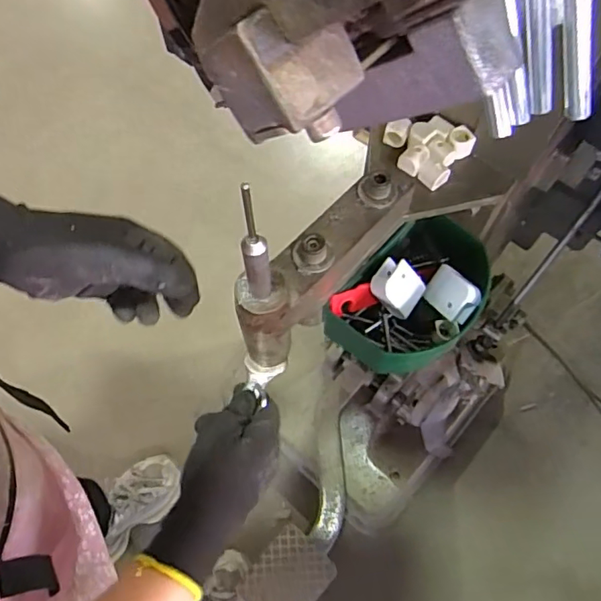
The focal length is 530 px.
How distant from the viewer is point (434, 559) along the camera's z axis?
121.5 centimetres

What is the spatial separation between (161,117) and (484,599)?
64.60 inches

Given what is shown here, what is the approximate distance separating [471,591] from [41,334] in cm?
121.7

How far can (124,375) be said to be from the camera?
1.348m

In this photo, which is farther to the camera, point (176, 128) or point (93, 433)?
point (176, 128)

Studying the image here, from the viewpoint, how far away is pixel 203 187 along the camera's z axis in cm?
162.3

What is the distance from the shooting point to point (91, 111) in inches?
73.37

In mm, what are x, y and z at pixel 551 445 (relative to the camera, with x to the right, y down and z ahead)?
(594, 344, 1256)

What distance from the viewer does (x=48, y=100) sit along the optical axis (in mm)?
1964

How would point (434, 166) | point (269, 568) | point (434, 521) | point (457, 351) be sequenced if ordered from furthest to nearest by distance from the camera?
1. point (434, 521)
2. point (269, 568)
3. point (457, 351)
4. point (434, 166)

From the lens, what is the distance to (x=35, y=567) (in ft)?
1.431

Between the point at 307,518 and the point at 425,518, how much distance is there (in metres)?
0.291

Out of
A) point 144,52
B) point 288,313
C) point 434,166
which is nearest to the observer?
point 288,313

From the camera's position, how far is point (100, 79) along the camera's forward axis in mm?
1889

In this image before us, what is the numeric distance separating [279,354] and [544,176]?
319 mm

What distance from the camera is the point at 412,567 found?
1.209 metres

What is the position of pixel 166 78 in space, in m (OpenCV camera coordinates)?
(-0.454, -0.748, 1.789)

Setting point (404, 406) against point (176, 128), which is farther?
point (176, 128)

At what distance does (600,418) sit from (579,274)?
0.397m

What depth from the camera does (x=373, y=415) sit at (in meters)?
1.160

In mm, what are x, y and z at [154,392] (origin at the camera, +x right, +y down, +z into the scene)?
(-362, 229, 1316)

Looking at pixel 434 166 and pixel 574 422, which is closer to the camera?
pixel 434 166

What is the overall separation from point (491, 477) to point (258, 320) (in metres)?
1.106
